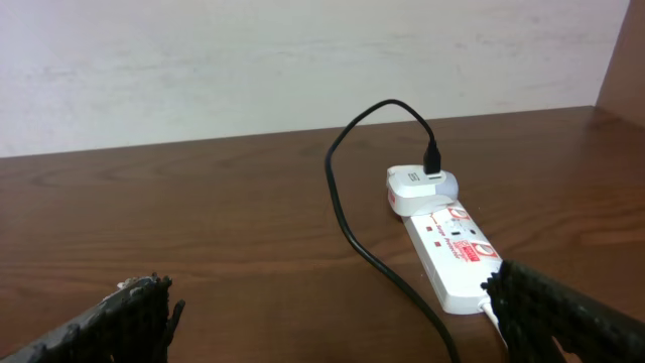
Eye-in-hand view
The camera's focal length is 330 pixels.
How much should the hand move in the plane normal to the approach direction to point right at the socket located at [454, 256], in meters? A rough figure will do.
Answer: right by 0.12; down by 0.11
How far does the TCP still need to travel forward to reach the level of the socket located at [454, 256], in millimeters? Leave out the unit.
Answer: 159
